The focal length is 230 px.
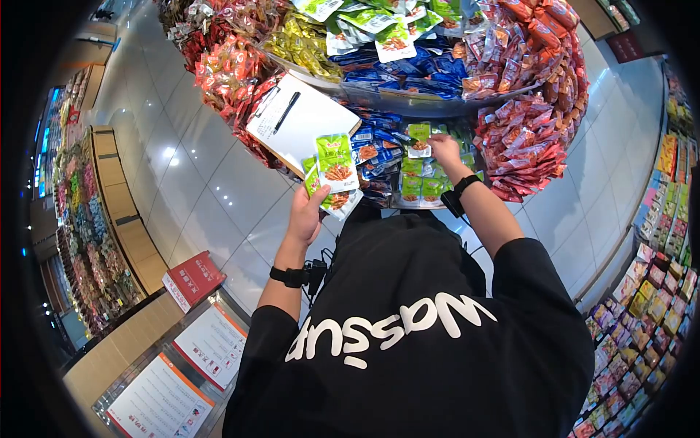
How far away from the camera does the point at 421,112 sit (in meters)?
0.583

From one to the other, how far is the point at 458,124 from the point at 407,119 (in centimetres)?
16.2

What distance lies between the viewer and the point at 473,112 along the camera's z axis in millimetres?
566

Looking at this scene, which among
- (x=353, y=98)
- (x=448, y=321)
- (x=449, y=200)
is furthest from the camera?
(x=353, y=98)

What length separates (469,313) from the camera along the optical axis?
8.52 inches

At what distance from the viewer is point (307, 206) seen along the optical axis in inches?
14.70

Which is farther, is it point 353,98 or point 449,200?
point 353,98

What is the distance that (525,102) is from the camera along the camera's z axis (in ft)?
1.424

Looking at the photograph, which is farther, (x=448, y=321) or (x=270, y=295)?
(x=270, y=295)

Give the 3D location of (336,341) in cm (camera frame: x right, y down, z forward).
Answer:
(-3.1, 14.1, 22.7)

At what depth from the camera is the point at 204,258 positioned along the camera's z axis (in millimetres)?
1570

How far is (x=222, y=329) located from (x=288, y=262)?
171.1cm

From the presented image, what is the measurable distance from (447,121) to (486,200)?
1.182 feet

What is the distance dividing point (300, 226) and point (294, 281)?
0.349ft

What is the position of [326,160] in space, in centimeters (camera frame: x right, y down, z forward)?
(-6.7, -10.1, 38.3)

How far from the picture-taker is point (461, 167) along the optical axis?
46.1 centimetres

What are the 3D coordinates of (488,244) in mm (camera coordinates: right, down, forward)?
(232, 49, 373)

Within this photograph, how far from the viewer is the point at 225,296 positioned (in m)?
1.724

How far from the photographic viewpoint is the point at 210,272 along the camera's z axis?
1.532m

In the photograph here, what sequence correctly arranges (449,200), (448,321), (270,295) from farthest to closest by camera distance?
(449,200), (270,295), (448,321)

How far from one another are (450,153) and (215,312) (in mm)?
2000

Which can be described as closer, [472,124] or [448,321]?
[448,321]

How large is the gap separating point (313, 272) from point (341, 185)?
0.174 m
